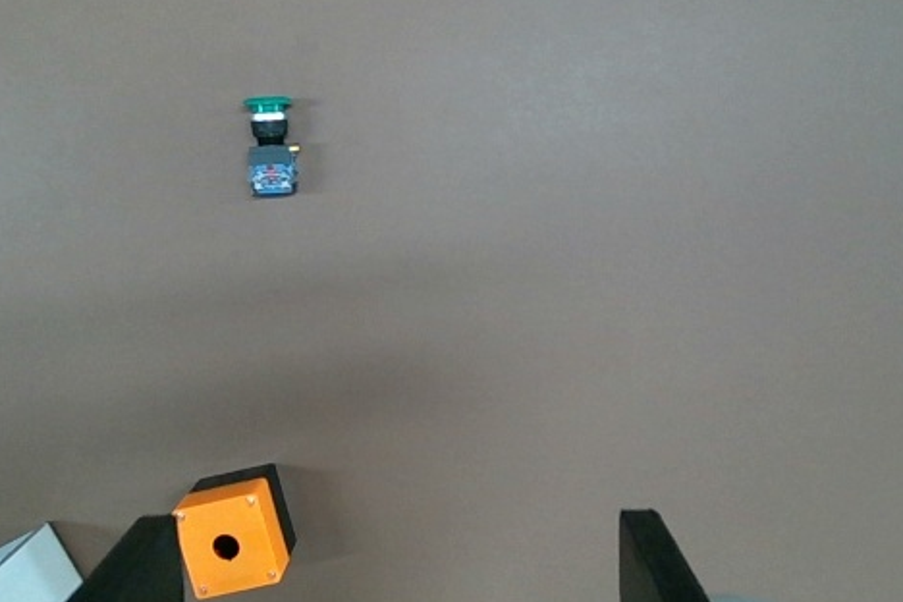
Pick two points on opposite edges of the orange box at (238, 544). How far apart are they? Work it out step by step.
Physical span ≈ 9.7 cm
Edges: (222, 474), (248, 589)
Apparent span = sqrt((248 - 222)^2 + (589 - 474)^2) = 118 px
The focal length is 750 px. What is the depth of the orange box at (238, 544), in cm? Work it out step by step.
Depth = focal length * physical span / apparent span = 750 * 9.7 / 118 = 61.7 cm
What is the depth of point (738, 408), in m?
0.65
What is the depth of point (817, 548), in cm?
66.1
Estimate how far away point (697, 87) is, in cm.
61.4
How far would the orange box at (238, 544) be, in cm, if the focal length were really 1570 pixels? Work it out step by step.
Depth = focal length * physical span / apparent span = 1570 * 9.7 / 118 = 129.1 cm
